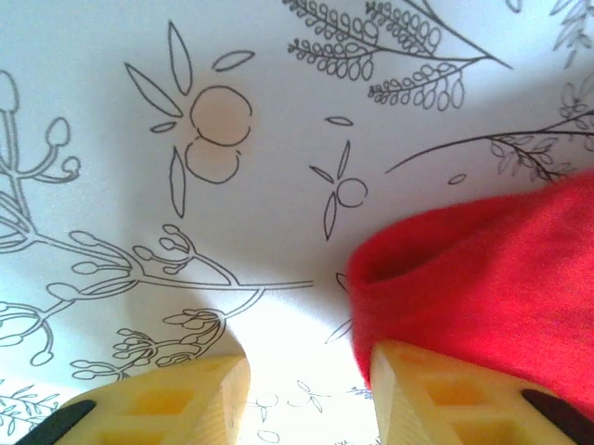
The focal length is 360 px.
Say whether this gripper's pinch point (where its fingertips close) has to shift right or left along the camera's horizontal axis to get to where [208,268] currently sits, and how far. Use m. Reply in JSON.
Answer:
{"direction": "left", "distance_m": 0.021}

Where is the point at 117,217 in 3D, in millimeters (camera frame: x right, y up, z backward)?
(-34, 1, -67)

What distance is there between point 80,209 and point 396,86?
6.2 cm

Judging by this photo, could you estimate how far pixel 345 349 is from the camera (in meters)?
0.096

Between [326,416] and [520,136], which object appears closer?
[520,136]

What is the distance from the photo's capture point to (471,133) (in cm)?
7.3

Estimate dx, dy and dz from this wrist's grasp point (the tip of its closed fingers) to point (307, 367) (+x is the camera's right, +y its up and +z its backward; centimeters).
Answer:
(0.0, -0.4, -0.3)

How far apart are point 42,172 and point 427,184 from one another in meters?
0.073

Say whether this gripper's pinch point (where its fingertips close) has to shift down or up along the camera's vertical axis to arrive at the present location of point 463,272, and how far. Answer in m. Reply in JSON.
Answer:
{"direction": "up", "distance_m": 0.023}

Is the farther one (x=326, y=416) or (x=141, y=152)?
(x=326, y=416)

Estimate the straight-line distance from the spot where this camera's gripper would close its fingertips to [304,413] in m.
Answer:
0.024

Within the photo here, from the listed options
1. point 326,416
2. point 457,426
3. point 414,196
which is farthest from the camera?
point 326,416

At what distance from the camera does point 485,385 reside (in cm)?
6.6

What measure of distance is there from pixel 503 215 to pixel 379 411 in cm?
5.4

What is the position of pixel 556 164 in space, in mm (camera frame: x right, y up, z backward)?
(58, 13, -81)

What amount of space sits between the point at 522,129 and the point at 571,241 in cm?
2.9

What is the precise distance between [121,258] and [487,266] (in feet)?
0.260

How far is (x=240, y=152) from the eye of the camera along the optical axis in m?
0.066

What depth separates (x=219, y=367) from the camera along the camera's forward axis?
78 millimetres

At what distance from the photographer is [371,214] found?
0.254ft

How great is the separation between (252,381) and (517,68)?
93 mm

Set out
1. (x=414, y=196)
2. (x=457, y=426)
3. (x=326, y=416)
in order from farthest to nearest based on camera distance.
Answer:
(x=326, y=416)
(x=414, y=196)
(x=457, y=426)

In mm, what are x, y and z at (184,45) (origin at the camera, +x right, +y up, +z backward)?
(-18, 28, -56)

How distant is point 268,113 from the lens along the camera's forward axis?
6.4 cm

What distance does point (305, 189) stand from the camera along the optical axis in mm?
72

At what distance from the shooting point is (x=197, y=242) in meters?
0.073
